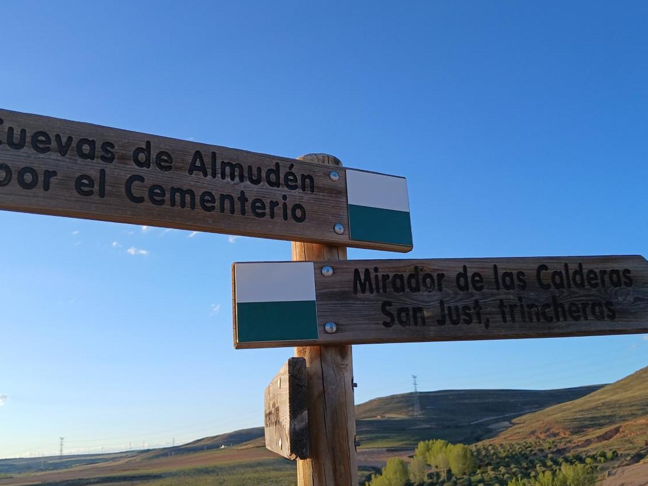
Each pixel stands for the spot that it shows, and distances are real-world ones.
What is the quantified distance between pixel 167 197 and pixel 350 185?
1.09m

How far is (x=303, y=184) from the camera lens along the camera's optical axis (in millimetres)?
3165

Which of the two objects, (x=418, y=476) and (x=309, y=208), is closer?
(x=309, y=208)

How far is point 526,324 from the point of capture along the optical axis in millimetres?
3051

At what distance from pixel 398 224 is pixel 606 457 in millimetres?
63266

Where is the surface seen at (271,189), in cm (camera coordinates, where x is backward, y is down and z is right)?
(-306, -30, -30)

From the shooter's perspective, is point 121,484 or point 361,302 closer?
point 361,302

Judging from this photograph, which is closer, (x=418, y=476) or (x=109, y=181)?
(x=109, y=181)

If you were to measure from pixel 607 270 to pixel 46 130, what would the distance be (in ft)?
10.4

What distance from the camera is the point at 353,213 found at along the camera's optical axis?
3238 mm

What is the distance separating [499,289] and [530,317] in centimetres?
23

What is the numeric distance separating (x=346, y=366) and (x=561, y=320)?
1.24 meters

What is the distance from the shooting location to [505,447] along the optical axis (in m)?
77.1

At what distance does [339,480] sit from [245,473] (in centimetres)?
7444

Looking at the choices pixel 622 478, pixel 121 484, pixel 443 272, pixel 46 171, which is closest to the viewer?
pixel 46 171

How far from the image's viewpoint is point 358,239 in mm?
3191

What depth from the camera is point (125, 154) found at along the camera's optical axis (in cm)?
278

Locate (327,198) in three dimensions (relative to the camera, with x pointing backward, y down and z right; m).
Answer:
(-3.20, -0.26, 0.02)

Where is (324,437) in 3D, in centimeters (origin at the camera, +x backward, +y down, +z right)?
(-278, 100, 0)

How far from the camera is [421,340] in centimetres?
288

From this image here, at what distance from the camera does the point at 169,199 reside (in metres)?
2.80

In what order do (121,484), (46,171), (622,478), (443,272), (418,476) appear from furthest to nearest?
(121,484) > (418,476) > (622,478) > (443,272) > (46,171)

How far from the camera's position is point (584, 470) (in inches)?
1503
